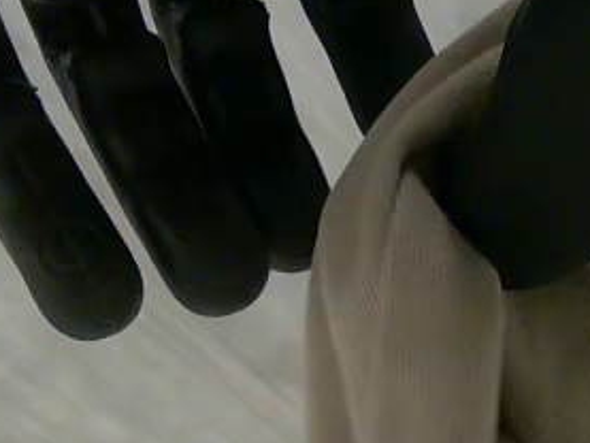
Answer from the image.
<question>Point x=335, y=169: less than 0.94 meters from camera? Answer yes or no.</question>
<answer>Yes.</answer>
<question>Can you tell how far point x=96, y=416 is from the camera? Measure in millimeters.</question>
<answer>581 millimeters.</answer>
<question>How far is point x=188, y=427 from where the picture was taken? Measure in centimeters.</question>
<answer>60.3 centimeters.</answer>
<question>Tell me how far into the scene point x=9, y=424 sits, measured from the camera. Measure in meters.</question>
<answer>0.559 meters.</answer>
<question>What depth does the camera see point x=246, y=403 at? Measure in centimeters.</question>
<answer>62.3 centimeters.</answer>
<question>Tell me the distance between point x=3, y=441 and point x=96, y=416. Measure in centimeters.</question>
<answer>6.4 centimeters.</answer>
